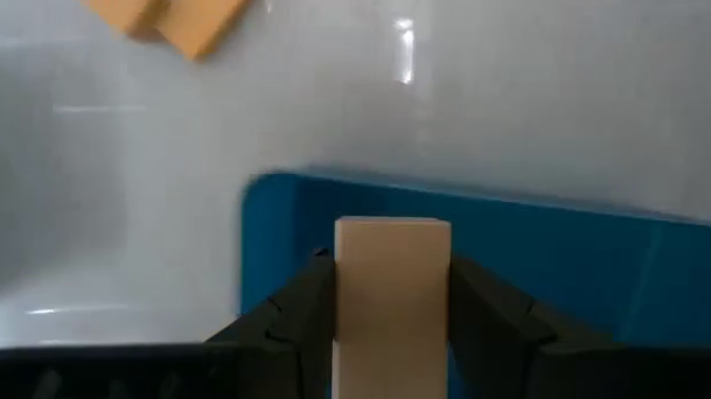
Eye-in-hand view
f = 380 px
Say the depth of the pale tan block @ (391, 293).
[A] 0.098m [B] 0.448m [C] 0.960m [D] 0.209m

A

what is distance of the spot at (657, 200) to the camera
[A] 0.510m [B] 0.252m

B

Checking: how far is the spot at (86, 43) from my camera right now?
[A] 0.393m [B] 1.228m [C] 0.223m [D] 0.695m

C

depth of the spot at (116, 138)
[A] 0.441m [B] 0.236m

B

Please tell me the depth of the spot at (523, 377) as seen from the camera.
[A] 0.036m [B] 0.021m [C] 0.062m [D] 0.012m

C

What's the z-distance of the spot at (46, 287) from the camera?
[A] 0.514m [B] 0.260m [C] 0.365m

B

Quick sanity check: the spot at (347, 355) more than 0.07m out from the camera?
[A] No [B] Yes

B

